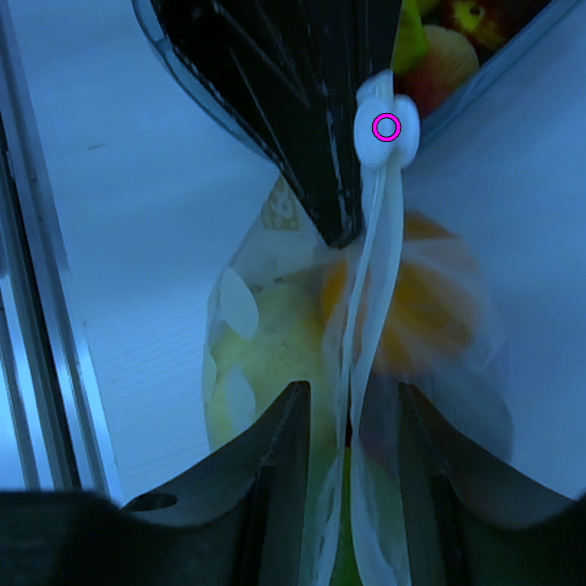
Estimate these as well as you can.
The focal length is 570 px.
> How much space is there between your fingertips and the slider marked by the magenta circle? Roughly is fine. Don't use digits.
Sixty-seven millimetres.
